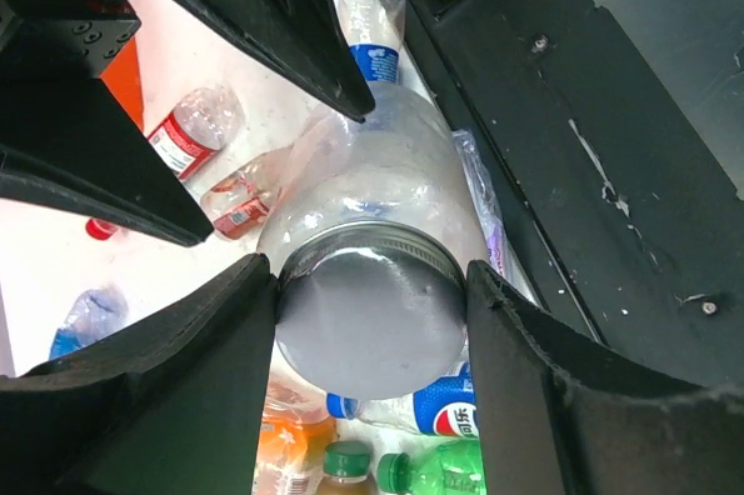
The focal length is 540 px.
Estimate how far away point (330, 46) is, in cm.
16.7
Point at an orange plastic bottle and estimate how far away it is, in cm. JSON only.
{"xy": [295, 439], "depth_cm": 45.5}
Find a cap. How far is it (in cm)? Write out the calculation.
Position in the image: (348, 454)
Endpoints: (324, 459), (370, 459)
Span in the image = 370 − 324 = 46 px
Real span ≈ 3.9 cm
Depth = focal length × real span ÷ span in the image = 540 × 3.9 ÷ 46 = 45.8 cm
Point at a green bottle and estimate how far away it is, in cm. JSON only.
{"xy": [443, 476], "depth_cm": 39.9}
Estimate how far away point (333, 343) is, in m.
0.145
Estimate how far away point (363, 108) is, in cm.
17.1
